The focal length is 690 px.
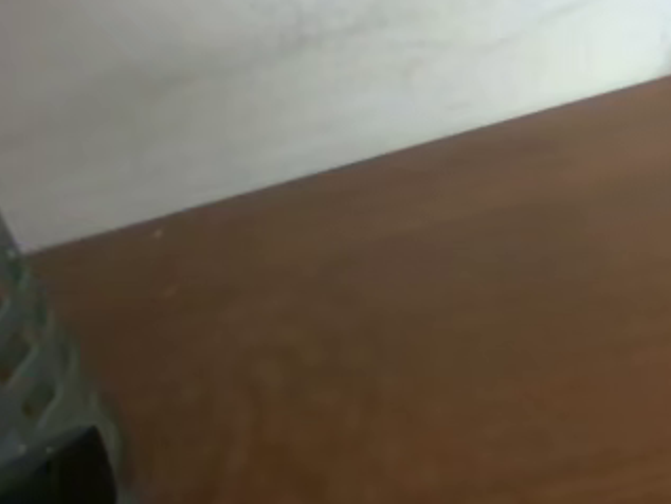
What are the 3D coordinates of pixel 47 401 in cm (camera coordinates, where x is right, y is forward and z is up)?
(-11.3, 30.3, -5.9)

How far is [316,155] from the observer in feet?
2.18

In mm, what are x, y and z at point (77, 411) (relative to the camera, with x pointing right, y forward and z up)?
(-108, 320, -68)

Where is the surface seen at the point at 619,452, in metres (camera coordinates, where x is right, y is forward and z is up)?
(0.122, 0.285, -0.087)

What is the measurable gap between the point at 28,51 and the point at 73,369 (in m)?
0.44

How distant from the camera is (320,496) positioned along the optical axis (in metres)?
0.34

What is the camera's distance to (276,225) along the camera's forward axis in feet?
2.00

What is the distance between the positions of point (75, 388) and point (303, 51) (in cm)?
38.2

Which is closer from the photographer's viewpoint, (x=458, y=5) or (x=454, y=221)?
(x=454, y=221)

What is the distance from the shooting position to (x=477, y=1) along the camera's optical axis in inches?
21.99

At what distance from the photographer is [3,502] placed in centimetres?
8.1

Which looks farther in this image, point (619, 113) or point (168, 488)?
point (619, 113)

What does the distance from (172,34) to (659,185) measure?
433 mm

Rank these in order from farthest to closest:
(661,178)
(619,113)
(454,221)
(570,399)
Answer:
(619,113) > (454,221) > (661,178) > (570,399)

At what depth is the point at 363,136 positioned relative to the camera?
0.65 metres

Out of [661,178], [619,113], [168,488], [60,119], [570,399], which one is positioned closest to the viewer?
[570,399]

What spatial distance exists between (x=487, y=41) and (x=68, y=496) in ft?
1.81

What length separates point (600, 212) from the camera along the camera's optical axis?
0.43 meters

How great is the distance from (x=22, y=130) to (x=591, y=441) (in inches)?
24.20

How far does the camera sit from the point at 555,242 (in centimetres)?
42.6

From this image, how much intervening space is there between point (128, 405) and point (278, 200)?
250mm

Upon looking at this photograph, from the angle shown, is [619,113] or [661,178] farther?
[619,113]

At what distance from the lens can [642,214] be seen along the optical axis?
1.356 ft
